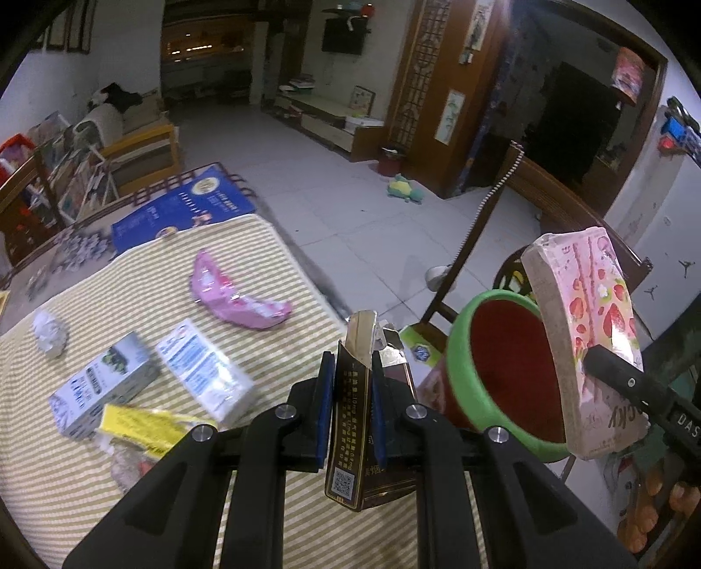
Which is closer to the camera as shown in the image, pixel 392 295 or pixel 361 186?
pixel 392 295

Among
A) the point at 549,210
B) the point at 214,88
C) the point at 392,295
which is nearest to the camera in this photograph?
the point at 549,210

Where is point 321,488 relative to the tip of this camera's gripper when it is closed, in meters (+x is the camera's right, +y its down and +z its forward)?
(-0.027, 0.145, 0.072)

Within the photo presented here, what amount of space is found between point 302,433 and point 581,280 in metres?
0.185

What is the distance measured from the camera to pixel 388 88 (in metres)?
1.963

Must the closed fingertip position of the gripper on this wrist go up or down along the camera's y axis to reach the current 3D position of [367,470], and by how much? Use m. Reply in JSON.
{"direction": "down", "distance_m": 0.032}

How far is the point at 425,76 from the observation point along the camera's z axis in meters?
1.605

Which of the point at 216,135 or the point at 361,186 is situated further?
the point at 216,135

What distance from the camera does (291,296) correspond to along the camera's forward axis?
332mm

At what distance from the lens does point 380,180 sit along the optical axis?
2160mm

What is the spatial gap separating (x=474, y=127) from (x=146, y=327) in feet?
7.690

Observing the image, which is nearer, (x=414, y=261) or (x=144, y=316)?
(x=144, y=316)

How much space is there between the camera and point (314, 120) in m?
2.447

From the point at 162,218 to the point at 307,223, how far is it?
1.274m

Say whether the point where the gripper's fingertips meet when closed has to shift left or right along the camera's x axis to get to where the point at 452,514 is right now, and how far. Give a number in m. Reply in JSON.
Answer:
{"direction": "right", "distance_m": 0.022}

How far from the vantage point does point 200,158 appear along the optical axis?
2036 mm

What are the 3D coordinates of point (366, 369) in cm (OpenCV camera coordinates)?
(0.6, 3.0, 10.7)

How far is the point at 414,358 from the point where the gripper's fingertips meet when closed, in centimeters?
43.1

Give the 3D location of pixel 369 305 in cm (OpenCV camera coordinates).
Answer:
(9.2, 5.0, 129.4)

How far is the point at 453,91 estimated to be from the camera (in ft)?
5.032

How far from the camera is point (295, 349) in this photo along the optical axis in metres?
0.289

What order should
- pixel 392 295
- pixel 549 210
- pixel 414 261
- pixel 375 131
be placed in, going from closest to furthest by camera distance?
pixel 549 210
pixel 392 295
pixel 414 261
pixel 375 131

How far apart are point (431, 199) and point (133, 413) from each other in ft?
7.581

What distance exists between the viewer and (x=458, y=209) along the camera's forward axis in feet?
6.863

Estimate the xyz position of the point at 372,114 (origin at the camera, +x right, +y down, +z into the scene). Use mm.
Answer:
(224, -1823, 2270)

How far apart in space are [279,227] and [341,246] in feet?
3.652

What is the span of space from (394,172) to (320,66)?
1919 millimetres
